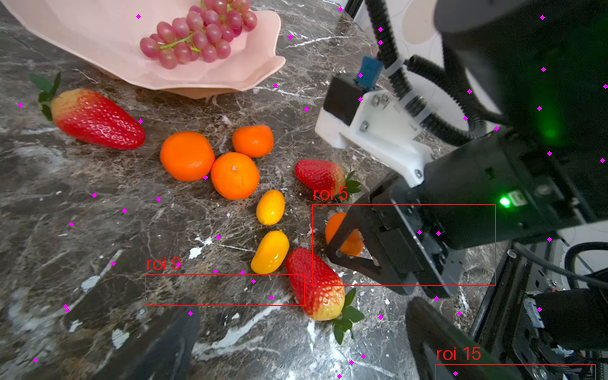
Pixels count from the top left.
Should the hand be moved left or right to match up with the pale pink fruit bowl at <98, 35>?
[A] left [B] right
A
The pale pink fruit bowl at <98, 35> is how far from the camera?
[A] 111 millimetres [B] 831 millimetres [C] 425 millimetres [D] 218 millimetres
D
